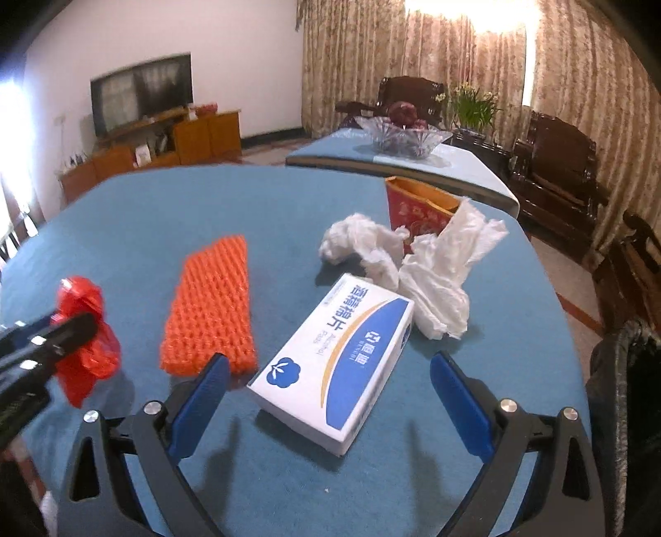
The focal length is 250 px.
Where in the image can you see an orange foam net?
(211, 306)

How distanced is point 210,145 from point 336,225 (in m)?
2.848

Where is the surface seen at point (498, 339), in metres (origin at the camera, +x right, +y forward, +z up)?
(0.139, 0.173, -0.048)

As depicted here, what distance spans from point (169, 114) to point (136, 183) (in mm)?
2188

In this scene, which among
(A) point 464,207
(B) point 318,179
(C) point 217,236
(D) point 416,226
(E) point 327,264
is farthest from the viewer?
(B) point 318,179

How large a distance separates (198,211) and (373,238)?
281 millimetres

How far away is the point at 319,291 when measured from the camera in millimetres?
214

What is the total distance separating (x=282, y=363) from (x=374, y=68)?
3.400 metres

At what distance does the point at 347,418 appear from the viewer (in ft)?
0.339

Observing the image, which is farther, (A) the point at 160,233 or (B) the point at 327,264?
(A) the point at 160,233

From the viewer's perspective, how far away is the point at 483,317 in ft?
0.631

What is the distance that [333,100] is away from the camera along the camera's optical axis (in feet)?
9.419

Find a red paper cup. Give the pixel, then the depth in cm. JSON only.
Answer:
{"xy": [417, 207], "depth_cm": 19.6}

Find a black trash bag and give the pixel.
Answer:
(624, 397)

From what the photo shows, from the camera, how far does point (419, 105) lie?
6.555ft

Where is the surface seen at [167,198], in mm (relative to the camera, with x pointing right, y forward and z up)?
(-307, 389, 156)

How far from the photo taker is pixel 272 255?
0.821 feet

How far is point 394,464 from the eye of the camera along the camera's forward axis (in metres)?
0.111

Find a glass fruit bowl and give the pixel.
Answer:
[399,136]

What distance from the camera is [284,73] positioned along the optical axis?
2704 mm

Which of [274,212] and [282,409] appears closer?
[282,409]
